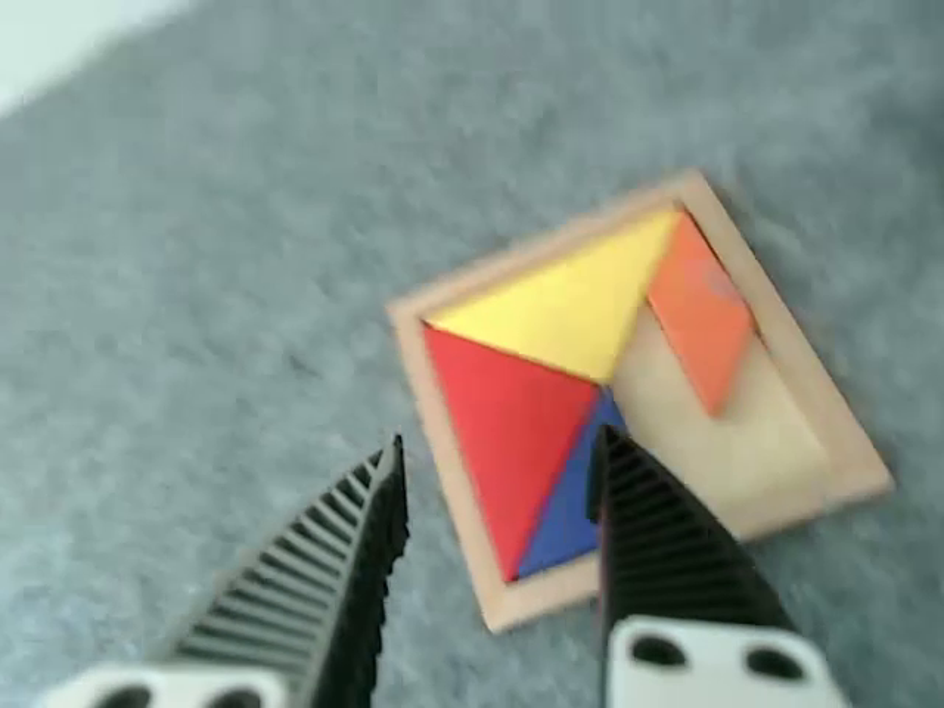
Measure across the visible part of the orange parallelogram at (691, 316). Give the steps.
True span ≈ 2.6 cm
Edge pixels: (664, 331), (738, 292)
Span in pixels = √((738 - 664)² + (331 - 292)²) = 84 px
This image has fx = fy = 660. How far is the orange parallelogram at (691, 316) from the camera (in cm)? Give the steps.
Depth = focal length · true span / span in pixels = 660 · 2.6 / 84 = 20.4 cm
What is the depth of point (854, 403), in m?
0.199
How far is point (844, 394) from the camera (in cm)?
20.1
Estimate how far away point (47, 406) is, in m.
0.292
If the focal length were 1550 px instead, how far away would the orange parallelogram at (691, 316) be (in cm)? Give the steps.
Depth = focal length · true span / span in pixels = 1550 · 2.6 / 84 = 48.0 cm
